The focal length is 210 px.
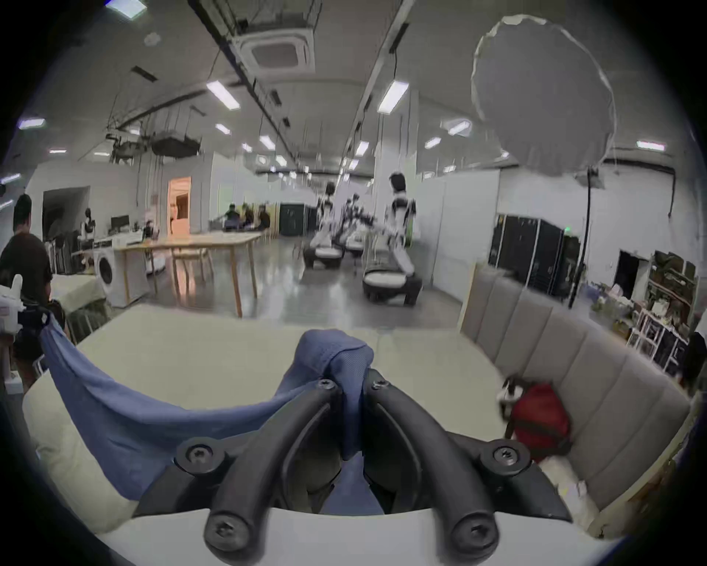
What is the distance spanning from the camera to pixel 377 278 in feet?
8.036

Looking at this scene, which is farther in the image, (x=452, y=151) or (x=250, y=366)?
(x=452, y=151)

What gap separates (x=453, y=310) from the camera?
2.424 m

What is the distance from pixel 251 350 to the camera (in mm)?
744

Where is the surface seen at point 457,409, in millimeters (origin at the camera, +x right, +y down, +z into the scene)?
(327, 397, 527)

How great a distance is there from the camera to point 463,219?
8.167 feet

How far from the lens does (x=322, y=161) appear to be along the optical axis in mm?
7482

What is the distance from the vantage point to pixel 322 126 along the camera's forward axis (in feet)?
21.785

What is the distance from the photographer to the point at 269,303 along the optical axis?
229.3cm

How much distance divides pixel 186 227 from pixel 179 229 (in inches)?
13.99

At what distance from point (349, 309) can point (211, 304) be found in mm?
1636

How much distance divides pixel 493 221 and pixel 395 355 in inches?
85.07

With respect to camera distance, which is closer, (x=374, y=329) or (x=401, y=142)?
(x=374, y=329)

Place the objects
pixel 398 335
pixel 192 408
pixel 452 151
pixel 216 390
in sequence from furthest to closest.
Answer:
pixel 452 151
pixel 398 335
pixel 216 390
pixel 192 408

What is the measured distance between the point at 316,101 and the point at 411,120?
3163 mm

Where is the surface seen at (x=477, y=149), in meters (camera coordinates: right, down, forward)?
(4.959, -5.362, 6.280)

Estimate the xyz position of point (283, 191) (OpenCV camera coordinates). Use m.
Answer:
(-2.599, -3.437, 7.027)

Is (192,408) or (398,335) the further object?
(398,335)

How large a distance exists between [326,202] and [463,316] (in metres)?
3.088

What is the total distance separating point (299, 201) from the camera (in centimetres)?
716.9

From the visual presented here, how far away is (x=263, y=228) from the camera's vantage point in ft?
19.930

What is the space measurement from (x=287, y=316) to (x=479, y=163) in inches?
353.90

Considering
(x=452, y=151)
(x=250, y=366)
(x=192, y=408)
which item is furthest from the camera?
(x=452, y=151)
